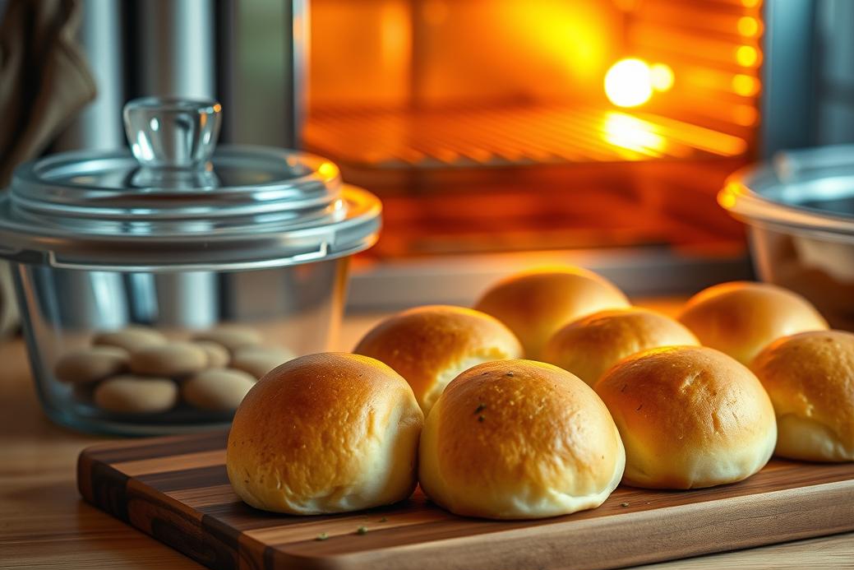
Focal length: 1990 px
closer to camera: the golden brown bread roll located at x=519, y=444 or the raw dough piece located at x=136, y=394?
Weighing the golden brown bread roll located at x=519, y=444 against the raw dough piece located at x=136, y=394 for camera distance, the nearer is the golden brown bread roll.
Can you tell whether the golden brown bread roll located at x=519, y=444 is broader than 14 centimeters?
No.
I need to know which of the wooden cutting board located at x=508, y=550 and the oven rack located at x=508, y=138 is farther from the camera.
Comparing the oven rack located at x=508, y=138 and the wooden cutting board located at x=508, y=550, the more distant object is the oven rack.
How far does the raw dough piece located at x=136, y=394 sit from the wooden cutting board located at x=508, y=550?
Straight-line distance, the wooden cutting board located at x=508, y=550 to the raw dough piece located at x=136, y=394: 26.7 centimeters.
